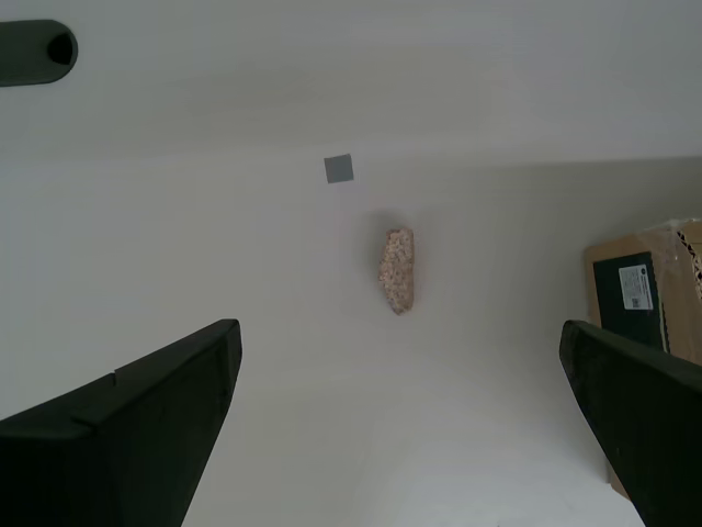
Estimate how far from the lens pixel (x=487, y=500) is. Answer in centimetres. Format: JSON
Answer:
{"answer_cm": 34.8}
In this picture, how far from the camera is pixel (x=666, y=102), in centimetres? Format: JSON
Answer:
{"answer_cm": 36.8}
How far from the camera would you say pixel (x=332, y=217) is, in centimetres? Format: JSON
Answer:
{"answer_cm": 36.7}
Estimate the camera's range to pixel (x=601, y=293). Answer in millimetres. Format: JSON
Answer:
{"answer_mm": 336}
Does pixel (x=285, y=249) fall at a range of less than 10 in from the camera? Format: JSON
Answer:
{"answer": false}
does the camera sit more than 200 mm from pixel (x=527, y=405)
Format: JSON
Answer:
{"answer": true}
